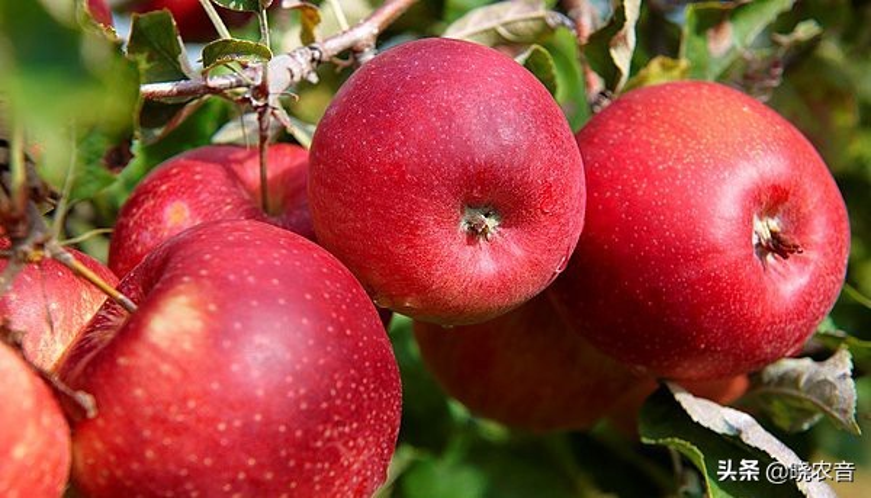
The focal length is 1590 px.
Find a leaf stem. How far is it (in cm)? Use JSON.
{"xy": [18, 170], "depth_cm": 34.3}
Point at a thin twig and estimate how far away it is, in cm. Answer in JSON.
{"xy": [66, 192], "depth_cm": 37.5}
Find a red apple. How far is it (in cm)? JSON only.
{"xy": [703, 233], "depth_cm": 44.2}
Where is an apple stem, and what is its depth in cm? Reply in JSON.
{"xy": [263, 156], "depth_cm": 45.1}
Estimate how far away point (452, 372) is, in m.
0.542
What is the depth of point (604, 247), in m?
0.453
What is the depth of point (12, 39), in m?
0.316
